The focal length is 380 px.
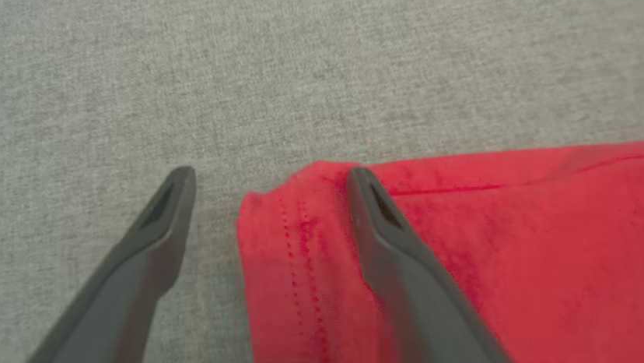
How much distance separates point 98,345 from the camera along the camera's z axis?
5.7cm

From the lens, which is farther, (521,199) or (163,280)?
(521,199)

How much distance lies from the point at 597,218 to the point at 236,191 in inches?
3.80

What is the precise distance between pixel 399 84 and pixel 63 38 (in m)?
0.119

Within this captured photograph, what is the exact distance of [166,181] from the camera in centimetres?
9.1

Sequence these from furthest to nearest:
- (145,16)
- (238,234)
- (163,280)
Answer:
(145,16), (238,234), (163,280)

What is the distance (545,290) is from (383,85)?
7.0 centimetres

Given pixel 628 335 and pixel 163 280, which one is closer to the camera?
pixel 163 280

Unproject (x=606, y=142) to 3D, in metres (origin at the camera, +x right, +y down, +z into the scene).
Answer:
(0.082, -0.011, 0.121)

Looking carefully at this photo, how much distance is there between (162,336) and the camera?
10.1 cm

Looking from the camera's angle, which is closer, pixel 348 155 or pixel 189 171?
pixel 189 171

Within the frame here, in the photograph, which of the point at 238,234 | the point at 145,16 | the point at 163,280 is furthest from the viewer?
the point at 145,16

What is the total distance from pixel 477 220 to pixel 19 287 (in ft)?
0.433

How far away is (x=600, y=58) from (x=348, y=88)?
7.9cm

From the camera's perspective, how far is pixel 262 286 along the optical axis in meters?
0.100

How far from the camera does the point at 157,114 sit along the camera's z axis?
0.378ft

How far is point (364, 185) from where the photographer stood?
0.098 meters

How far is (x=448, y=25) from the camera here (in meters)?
0.128

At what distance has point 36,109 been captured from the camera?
114 mm

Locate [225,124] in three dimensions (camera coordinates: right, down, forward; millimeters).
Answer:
(-30, -18, 116)

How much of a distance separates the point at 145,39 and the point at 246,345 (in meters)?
0.104

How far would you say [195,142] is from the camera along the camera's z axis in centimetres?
11.4

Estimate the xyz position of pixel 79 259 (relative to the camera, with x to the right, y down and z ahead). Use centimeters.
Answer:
(-7.2, 2.4, 10.4)
